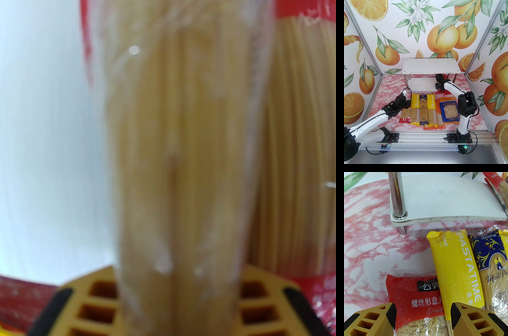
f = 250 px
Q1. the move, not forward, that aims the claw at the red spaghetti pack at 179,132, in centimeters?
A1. To face the red spaghetti pack at 179,132 head-on, the hand should translate 0.2 cm to the left and 6.5 cm up.

